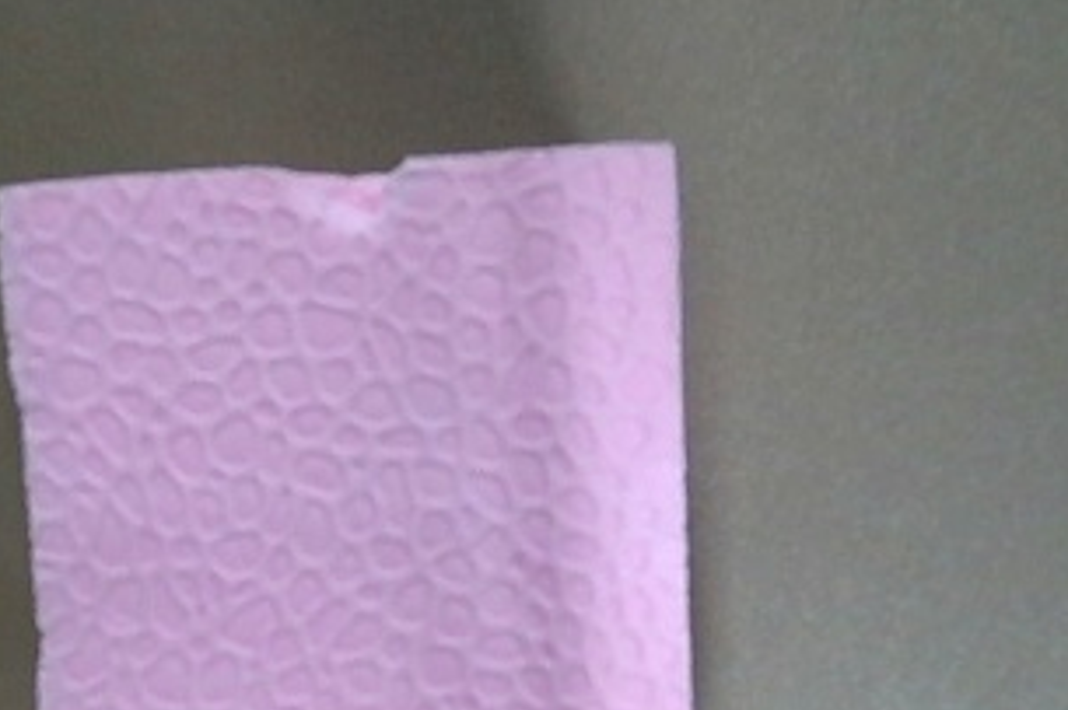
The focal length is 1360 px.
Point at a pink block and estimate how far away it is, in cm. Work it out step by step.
Location: (355, 470)
Endpoints: (34, 520), (680, 480)
Size in the image = √((680 - 34)² + (520 - 480)²) = 647 px
Real size ≈ 5.7 cm
Distance = focal length · real size / size in the image = 1360 · 5.7 / 647 = 12.0 cm
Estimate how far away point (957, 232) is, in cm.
17.3
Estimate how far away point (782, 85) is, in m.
0.172
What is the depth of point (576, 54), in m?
0.173
